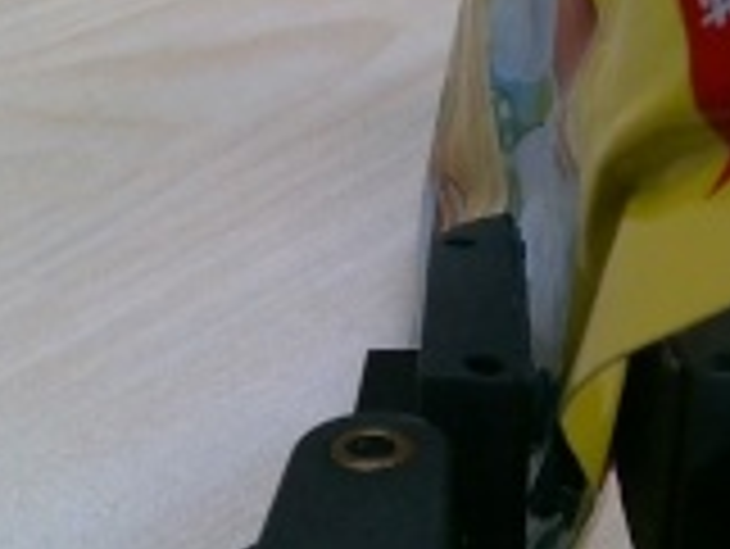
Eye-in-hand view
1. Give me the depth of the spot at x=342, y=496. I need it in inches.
roughly 2.7 in
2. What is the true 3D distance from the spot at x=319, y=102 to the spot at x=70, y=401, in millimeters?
roughly 80 mm
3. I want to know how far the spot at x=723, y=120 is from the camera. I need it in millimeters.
roughly 61 mm
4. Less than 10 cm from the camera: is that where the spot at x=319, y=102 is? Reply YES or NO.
NO
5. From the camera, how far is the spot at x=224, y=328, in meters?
roughly 0.175 m
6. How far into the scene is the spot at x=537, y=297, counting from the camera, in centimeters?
roughly 9.2 cm
